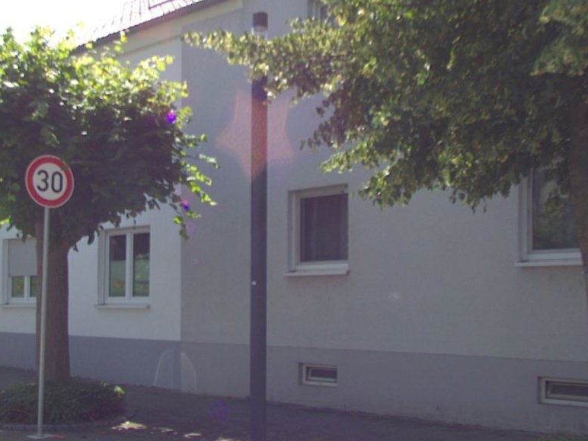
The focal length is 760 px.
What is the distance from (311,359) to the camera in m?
11.1

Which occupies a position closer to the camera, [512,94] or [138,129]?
[512,94]

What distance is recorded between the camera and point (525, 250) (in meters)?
9.68

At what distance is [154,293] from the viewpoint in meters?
13.3

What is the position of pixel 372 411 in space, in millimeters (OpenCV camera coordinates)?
(1069, 2563, 10503)

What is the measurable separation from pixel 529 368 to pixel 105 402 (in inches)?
205

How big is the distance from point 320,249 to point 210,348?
2.39 meters

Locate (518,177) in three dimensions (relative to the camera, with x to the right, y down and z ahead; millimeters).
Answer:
(1759, -317, 6418)

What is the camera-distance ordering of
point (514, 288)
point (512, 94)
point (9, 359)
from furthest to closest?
point (9, 359) → point (514, 288) → point (512, 94)

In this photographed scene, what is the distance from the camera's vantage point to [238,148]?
40.1ft

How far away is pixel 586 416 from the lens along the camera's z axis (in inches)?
356

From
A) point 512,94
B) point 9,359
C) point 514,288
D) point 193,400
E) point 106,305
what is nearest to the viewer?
point 512,94

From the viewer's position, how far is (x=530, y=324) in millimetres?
9466

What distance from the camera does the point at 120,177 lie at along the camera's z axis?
9.03 meters

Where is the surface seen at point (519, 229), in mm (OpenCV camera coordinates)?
(2681, 130, 9648)

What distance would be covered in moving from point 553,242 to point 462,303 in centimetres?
130

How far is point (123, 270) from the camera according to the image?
46.6ft

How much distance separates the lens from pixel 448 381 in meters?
9.94

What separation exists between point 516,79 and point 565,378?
547 centimetres

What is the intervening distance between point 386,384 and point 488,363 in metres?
1.43

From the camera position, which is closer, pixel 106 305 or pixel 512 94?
pixel 512 94

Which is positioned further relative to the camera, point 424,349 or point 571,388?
point 424,349

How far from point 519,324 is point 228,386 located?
15.4ft
